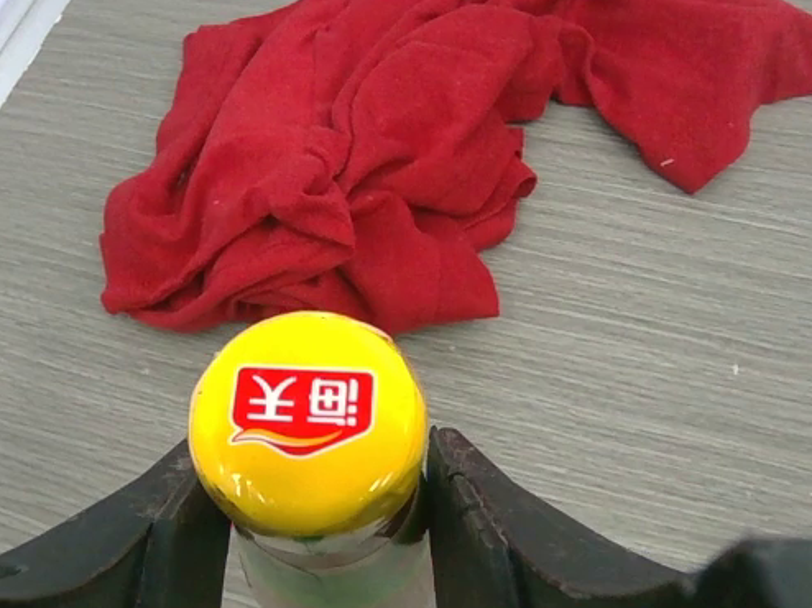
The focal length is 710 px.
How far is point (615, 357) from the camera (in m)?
0.298
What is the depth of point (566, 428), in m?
0.286
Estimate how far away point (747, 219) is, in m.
0.322
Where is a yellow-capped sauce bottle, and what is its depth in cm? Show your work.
Position in the image: (306, 409)
Opposite edges: (205, 487), (419, 482)
Apparent span = sqrt((419 - 205)^2 + (487 - 482)^2) = 214 px
Real span: about 3.2 cm
Depth = focal length * real span / apparent span = 710 * 3.2 / 214 = 10.6 cm
